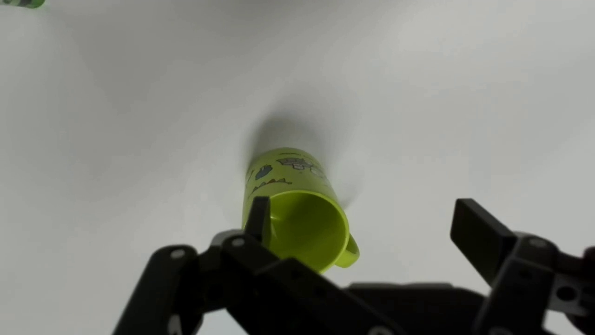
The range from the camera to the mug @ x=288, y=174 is 27.1 cm.
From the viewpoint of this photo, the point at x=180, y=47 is 28.6 cm away.
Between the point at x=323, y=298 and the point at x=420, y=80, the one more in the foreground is the point at x=323, y=298.
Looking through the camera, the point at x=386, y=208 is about 37.4 cm away.
